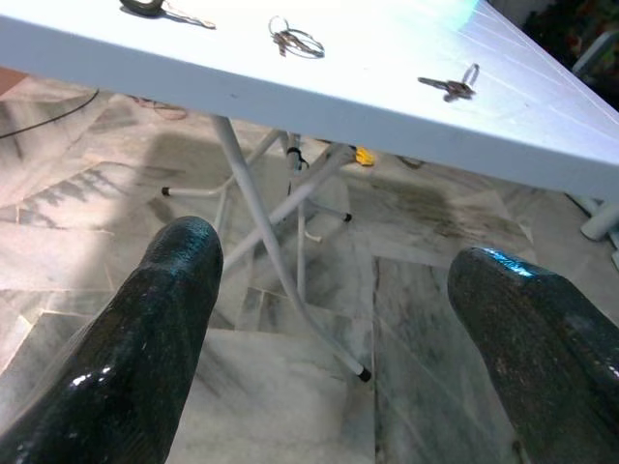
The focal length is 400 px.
I want to know how far the spot at (x=241, y=255) is from the camera.
Options: 78cm | 134cm
78cm
Where along the depth axis is the spot at (x=183, y=208), counting from the camera?
Options: 116cm | 55cm | 246cm | 26cm
116cm
Can you estimate how far the spot at (x=241, y=255) is from the spot at (x=183, y=208)?
Options: 22cm | 47cm | 11cm | 5cm
47cm
Tell me the distance from the camera to the spot at (x=315, y=381).
Options: 180cm | 91cm | 358cm | 46cm
91cm
How far does the spot at (x=105, y=176) lie from the point of view of this shot?
Options: 175cm | 260cm | 117cm | 388cm
117cm
Is the spot at (x=200, y=197) more than 300cm from where the picture was taken?
Options: Yes | No
No
Please determine how far apart the spot at (x=399, y=351) and the spot at (x=105, y=176) are.
Options: 99cm | 180cm
99cm
I want to know how far the spot at (x=578, y=106) is from the spot at (x=315, y=381).
Options: 132cm | 73cm | 41cm | 23cm
73cm
